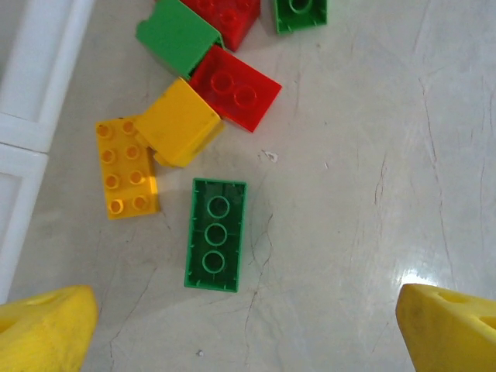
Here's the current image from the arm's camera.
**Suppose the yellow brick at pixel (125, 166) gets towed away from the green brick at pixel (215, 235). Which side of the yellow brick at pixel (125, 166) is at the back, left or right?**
right

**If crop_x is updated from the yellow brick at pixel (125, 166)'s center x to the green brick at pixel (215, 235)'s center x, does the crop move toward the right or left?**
right

